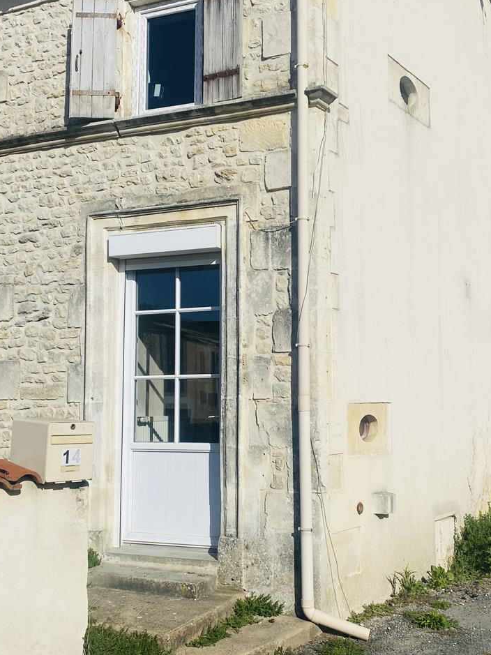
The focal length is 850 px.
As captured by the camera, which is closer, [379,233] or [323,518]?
[323,518]

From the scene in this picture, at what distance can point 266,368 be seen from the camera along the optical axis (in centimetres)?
649

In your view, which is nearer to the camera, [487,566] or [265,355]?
[265,355]

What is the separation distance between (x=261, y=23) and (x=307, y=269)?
2.10 m

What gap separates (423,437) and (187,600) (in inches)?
117

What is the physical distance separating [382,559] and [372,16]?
475 centimetres

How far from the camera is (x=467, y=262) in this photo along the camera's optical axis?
9.25m

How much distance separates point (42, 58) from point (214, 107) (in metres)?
2.04

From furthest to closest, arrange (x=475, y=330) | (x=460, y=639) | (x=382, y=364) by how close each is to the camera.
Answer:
(x=475, y=330)
(x=382, y=364)
(x=460, y=639)

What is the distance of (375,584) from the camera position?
22.6 ft

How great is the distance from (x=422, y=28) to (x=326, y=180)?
2996mm

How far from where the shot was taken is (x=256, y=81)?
22.4ft

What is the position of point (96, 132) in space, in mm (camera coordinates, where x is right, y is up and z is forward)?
(-1289, 1685, 7406)

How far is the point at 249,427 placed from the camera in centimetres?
650

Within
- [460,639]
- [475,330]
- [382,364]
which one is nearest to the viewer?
[460,639]

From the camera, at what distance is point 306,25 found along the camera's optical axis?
21.7 feet

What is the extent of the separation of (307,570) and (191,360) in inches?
77.9

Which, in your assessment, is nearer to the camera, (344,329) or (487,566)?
(344,329)

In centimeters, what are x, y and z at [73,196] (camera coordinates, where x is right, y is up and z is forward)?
(-151, 115, 751)

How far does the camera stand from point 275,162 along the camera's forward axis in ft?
21.8

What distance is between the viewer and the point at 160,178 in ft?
23.3

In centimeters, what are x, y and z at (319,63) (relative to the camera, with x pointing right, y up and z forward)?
(59, 208, 671)

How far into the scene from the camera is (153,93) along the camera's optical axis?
7554 mm
